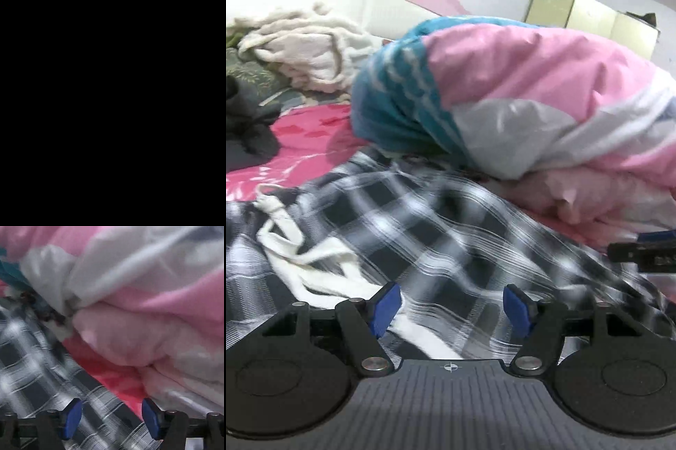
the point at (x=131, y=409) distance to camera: 19.6 centimetres.
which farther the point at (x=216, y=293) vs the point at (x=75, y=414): The point at (x=216, y=293).
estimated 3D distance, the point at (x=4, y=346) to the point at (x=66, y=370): 8.7 centimetres.
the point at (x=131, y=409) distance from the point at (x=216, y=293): 14.2 centimetres.
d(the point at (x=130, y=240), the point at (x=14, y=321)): 19.0 centimetres.
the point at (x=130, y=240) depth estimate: 15.3 centimetres.
